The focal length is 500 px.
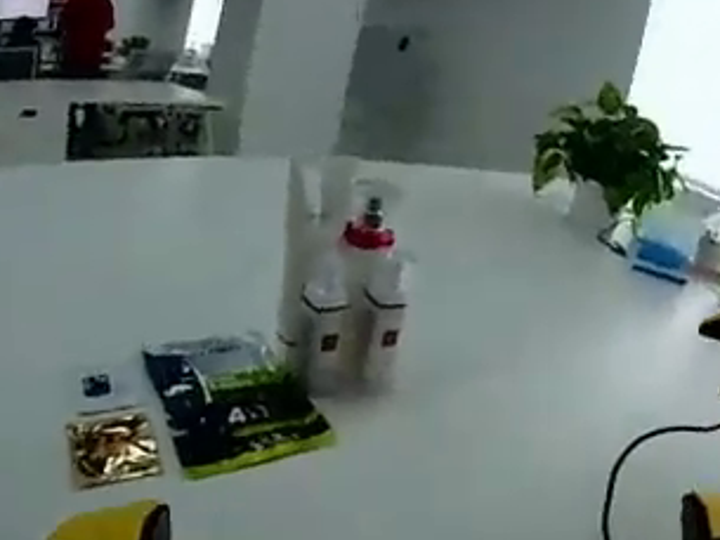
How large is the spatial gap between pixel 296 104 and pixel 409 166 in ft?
5.27

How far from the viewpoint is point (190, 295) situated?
0.51m

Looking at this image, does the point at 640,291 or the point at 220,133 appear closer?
the point at 640,291

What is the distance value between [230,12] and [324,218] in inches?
113.70

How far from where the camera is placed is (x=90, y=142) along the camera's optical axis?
3.39 meters

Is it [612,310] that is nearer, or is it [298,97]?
[612,310]

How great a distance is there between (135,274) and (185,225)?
0.18m

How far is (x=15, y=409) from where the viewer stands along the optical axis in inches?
11.82

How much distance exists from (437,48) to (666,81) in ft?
5.09

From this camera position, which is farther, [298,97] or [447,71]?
[447,71]

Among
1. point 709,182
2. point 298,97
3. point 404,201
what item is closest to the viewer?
point 404,201

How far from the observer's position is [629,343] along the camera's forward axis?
1.926 ft

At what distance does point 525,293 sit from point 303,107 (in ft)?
8.08

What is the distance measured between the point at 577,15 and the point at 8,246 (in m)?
2.86

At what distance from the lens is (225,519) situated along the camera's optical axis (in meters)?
0.27

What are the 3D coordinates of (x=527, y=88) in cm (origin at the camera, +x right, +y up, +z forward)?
(96.0, 107.5, 267.4)

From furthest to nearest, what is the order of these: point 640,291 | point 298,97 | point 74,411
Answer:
1. point 298,97
2. point 640,291
3. point 74,411

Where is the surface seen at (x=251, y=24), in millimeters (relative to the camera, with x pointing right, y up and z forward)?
(-636, 1359, 2506)

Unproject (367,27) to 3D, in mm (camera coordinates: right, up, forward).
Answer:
(14, 1863, 3520)

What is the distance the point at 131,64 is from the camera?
3.64 m

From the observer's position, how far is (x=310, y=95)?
283.8cm

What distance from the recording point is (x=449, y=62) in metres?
3.06

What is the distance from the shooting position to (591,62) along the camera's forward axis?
2.36m
